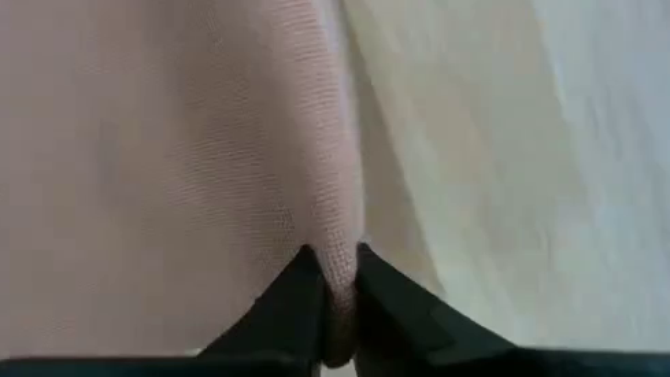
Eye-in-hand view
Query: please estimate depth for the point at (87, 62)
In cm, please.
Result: 12.2 cm
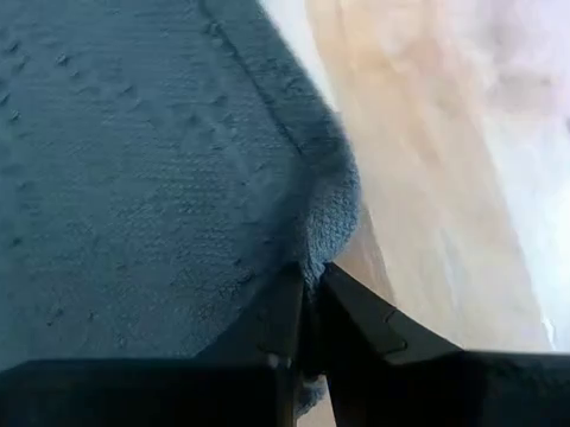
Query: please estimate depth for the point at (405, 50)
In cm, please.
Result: 12.2 cm
